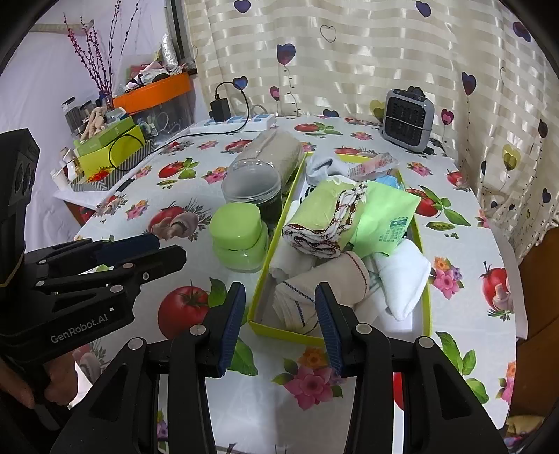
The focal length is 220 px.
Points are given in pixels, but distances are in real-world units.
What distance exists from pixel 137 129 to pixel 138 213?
394 mm

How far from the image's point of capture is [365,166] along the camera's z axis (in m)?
0.281

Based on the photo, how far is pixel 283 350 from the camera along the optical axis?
0.552 ft

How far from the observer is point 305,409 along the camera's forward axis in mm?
130

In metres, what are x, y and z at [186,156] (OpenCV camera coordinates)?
(-0.220, -0.187, 0.462)

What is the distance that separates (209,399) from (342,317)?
148 millimetres

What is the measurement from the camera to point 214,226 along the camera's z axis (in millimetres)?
197

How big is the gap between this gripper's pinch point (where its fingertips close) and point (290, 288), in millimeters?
32

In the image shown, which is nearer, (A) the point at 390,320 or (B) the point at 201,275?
(A) the point at 390,320

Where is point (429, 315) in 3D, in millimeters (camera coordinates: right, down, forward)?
(126, 67, 137)

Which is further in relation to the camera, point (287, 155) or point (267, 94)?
point (267, 94)

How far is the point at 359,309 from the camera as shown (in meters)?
0.168

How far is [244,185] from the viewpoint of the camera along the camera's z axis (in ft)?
0.782

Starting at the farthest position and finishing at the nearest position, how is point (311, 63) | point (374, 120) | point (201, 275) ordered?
point (374, 120)
point (311, 63)
point (201, 275)

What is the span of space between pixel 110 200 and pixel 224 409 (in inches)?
19.36

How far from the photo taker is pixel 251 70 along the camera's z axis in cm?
49.5

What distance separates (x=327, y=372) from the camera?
0.493 ft

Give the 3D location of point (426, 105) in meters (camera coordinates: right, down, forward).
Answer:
(0.304, -0.265, 0.303)

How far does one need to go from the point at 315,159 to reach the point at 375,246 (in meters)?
0.145

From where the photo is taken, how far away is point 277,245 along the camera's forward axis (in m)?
0.208

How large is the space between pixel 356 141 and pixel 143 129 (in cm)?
67.9

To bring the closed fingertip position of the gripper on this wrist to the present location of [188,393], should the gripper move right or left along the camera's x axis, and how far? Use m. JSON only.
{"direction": "left", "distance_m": 0.027}

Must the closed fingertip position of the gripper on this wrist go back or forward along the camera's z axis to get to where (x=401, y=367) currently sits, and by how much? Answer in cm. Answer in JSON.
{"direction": "back", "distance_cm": 6.6}

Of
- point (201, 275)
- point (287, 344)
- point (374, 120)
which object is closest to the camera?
point (287, 344)

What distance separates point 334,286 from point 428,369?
10.6 cm

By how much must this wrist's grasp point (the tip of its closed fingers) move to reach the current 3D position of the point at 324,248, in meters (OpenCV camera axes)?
(0.038, -0.025, 0.050)

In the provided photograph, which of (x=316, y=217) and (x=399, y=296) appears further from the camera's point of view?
(x=316, y=217)
